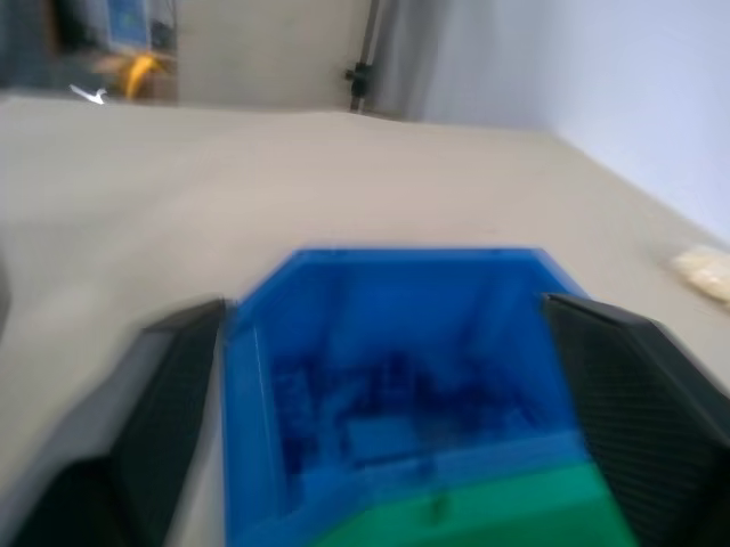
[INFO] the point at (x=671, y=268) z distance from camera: 45cm
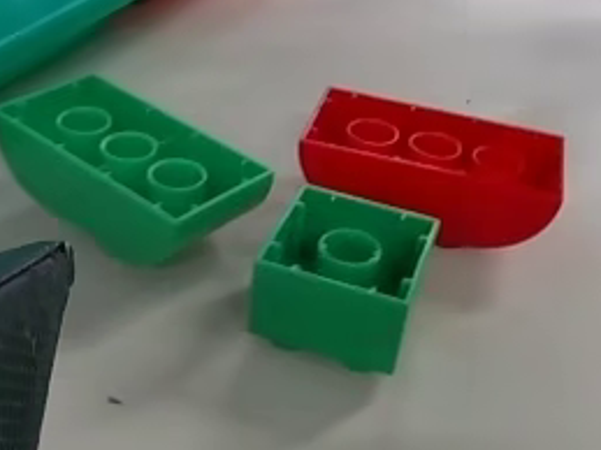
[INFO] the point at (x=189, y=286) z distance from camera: 20cm
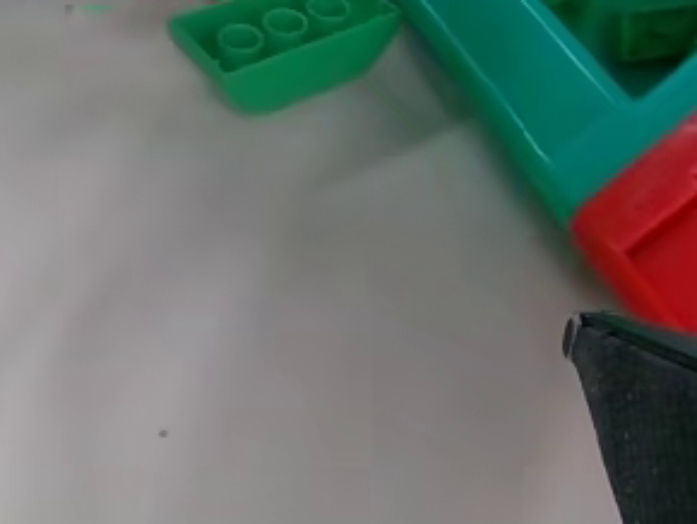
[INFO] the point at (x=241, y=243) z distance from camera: 24cm
